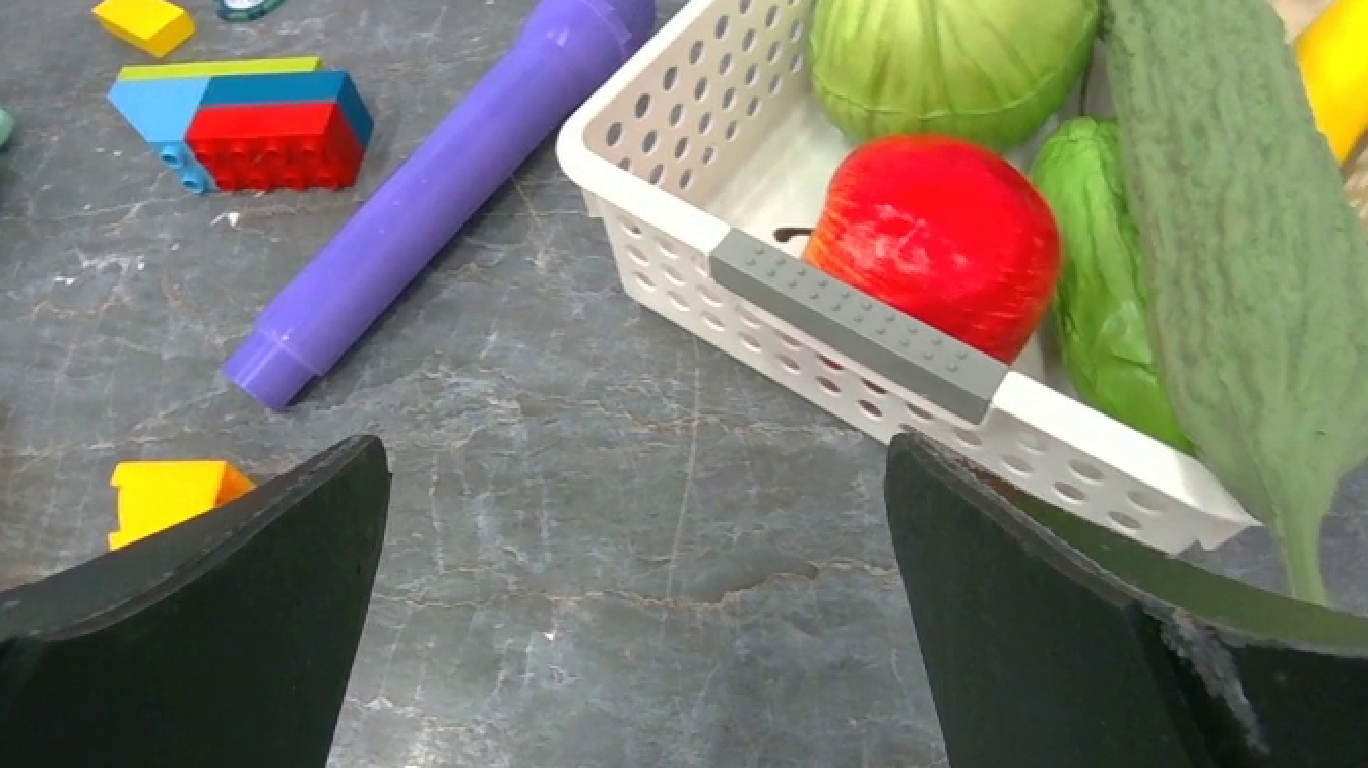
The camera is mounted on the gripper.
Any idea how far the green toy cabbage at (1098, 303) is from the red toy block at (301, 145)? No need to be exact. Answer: ~12 inches
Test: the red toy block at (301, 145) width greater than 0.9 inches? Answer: yep
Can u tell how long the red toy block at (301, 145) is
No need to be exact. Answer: ~3 inches
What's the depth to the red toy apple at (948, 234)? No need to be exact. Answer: ~9 inches
